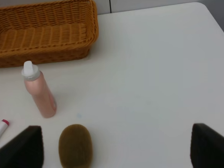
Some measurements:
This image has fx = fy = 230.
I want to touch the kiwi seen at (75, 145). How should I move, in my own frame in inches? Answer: left 2.3 inches; down 6.5 inches; forward 7.8 inches
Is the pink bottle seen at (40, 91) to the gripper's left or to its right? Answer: left
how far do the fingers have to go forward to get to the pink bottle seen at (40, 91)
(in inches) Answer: 9.8 inches
